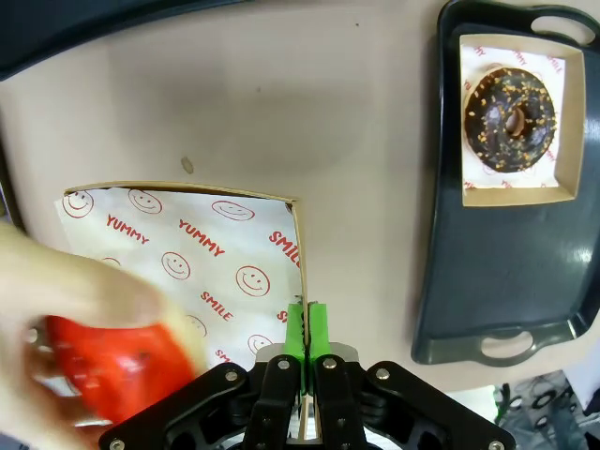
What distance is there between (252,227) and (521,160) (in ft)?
0.80

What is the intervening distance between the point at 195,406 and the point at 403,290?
309mm

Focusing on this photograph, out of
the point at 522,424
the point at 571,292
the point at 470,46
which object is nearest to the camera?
the point at 470,46

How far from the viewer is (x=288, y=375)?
99mm

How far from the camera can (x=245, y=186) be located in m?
0.31

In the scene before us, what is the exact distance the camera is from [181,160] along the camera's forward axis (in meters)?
0.30

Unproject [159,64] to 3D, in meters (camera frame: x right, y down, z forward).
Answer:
(-0.127, -0.152, 0.262)

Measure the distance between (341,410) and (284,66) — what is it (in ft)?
0.86

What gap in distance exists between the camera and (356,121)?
281mm

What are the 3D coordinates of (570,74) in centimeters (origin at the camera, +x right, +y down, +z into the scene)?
(25.1, -14.8, 21.9)

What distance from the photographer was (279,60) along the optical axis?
0.853ft

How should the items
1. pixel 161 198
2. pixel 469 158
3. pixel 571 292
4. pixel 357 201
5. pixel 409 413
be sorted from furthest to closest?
pixel 571 292, pixel 357 201, pixel 469 158, pixel 161 198, pixel 409 413

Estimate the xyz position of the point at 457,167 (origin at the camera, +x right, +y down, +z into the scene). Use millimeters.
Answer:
(139, -59, 277)

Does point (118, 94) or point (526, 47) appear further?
point (118, 94)

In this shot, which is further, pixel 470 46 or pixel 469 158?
pixel 469 158

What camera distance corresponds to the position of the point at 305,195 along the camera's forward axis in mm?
315

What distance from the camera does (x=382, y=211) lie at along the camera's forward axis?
31.8 centimetres

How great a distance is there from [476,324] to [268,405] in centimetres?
37.3

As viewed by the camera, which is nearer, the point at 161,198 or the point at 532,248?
the point at 161,198

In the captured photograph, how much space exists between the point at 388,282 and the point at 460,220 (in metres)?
0.10

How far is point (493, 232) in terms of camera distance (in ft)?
1.03

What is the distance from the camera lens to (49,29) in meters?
0.24

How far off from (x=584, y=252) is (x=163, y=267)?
455 mm
